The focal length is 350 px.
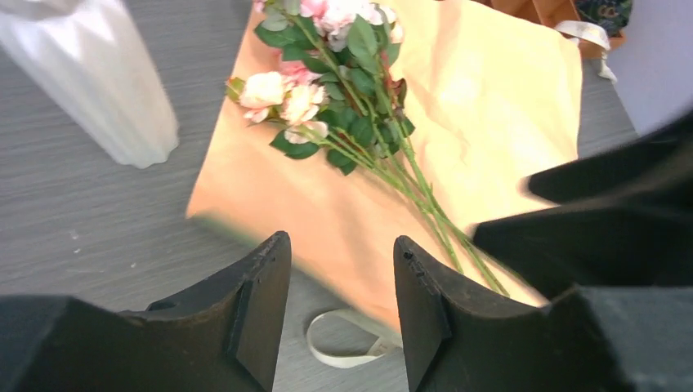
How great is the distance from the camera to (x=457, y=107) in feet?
1.683

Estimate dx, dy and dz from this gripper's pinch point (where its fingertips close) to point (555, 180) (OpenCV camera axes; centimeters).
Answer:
(14.4, -3.0, 8.8)

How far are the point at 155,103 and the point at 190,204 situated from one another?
0.404 feet

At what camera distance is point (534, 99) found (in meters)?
0.531

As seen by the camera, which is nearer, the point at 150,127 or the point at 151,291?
the point at 150,127

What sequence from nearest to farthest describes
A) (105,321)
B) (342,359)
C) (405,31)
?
(105,321)
(342,359)
(405,31)

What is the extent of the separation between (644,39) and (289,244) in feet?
2.474

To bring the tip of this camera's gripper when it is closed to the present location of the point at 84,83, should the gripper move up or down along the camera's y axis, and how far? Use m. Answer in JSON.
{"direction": "up", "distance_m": 0.098}

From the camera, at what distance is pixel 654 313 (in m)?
0.033

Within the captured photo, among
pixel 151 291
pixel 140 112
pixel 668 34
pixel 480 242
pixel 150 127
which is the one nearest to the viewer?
pixel 480 242

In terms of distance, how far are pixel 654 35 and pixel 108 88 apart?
2.579ft

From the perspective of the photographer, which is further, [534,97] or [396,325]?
[534,97]

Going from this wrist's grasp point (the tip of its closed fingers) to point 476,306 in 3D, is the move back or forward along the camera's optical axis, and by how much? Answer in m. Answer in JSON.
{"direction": "back", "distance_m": 0.079}

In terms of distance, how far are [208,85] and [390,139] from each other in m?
0.238

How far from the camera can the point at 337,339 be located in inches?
15.73

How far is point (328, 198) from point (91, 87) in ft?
0.862

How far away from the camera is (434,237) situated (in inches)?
18.34

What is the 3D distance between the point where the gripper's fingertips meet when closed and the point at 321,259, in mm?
277

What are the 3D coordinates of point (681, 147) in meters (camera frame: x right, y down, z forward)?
(0.179, -0.027, 0.186)

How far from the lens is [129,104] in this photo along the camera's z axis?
286mm

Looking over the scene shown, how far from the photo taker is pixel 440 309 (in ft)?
0.246

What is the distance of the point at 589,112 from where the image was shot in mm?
605

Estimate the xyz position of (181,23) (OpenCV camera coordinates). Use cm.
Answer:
(-21.5, -22.9, 45.7)

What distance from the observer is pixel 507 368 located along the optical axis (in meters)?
0.052

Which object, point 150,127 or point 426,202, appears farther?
point 426,202

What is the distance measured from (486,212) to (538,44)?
10.97 inches

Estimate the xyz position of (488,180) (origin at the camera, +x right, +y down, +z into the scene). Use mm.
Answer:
(206, -27, 510)
